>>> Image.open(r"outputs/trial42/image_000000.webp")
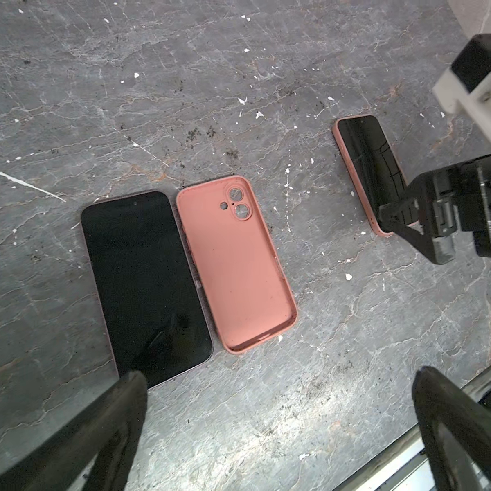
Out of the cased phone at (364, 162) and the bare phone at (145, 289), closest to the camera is the bare phone.
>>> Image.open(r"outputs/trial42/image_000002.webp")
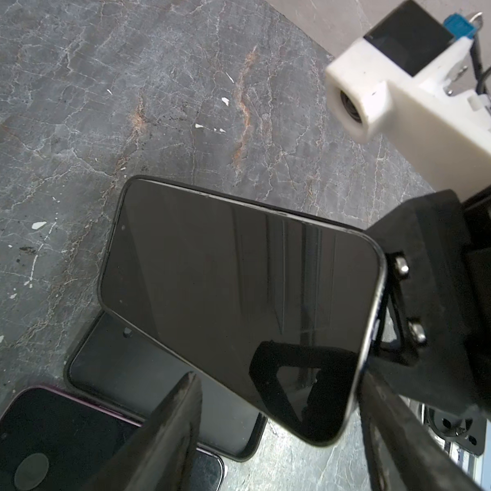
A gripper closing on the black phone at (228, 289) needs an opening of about 7.2 centimetres.
